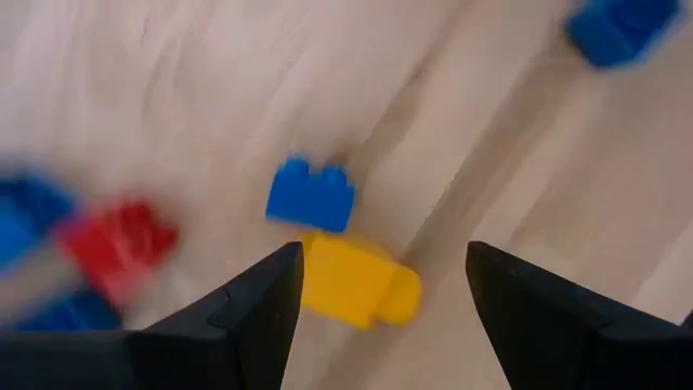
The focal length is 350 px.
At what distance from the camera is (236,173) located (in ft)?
0.520

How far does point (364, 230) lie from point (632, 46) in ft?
0.472

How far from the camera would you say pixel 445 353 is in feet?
0.636

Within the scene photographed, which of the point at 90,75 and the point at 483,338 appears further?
the point at 483,338

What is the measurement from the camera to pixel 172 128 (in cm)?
15.1

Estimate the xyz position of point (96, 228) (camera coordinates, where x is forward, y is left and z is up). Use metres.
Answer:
(0.124, 0.090, -0.011)

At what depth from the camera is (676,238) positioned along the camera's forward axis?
202 mm

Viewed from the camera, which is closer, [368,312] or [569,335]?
[569,335]

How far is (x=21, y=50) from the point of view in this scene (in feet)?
0.450

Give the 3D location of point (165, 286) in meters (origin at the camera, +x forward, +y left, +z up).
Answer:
(0.164, 0.087, -0.041)

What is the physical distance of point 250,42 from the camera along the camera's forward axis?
149mm

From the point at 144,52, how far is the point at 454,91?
13.6 centimetres

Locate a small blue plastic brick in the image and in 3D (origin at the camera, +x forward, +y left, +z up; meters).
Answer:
(311, 195), at (0.133, 0.014, 0.001)

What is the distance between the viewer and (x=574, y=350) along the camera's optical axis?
2.37 inches

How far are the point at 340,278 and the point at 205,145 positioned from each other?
83 millimetres

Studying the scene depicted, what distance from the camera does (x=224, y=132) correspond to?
0.154 meters

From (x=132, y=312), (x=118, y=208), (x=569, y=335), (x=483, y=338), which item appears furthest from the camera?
(x=483, y=338)

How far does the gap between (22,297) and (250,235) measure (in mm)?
104
